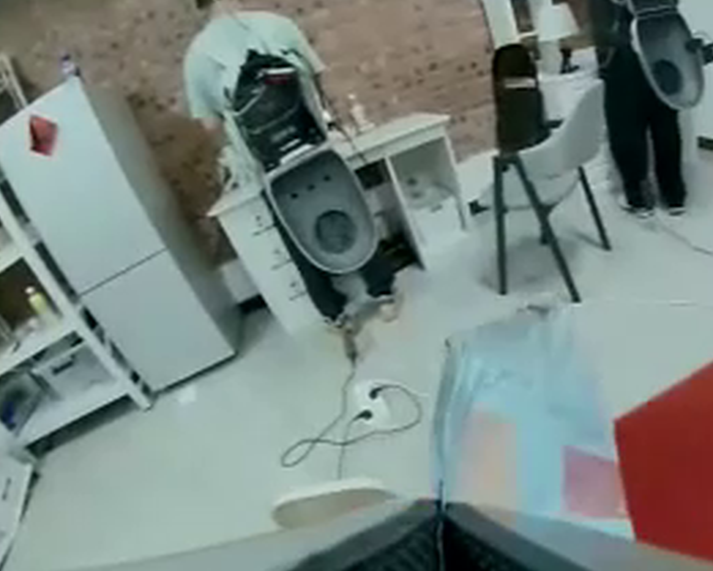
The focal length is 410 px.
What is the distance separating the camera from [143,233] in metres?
1.836

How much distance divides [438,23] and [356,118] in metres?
0.749

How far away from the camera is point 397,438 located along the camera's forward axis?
128.9 cm

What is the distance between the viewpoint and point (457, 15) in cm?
214.0

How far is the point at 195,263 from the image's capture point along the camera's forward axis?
2.197m

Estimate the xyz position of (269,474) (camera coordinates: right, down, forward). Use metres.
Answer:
(-0.326, 0.663, 1.398)

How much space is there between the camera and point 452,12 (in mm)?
2131

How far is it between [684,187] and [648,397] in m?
1.368

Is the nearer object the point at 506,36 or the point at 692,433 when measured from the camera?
the point at 692,433

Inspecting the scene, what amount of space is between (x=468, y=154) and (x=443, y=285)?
103.0cm

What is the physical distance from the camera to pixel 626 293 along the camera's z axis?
1.370m

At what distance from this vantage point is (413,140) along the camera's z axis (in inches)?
74.38

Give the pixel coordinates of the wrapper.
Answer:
[517, 424]

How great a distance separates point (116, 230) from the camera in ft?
5.922

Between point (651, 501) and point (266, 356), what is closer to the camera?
point (651, 501)

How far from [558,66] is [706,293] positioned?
1.455 m

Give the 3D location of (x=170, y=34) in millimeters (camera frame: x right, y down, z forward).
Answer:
(-1037, -1336, 2016)

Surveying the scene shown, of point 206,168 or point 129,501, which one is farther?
point 206,168
